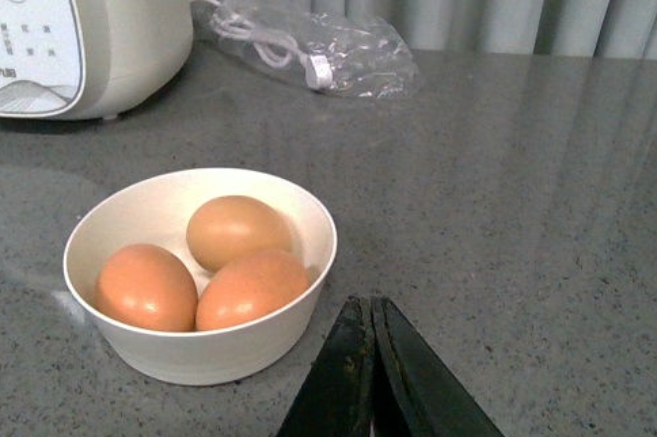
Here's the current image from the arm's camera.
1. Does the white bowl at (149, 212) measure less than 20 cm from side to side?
Yes.
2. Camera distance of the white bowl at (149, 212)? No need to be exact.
28 cm.
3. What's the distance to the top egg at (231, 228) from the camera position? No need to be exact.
26 cm.
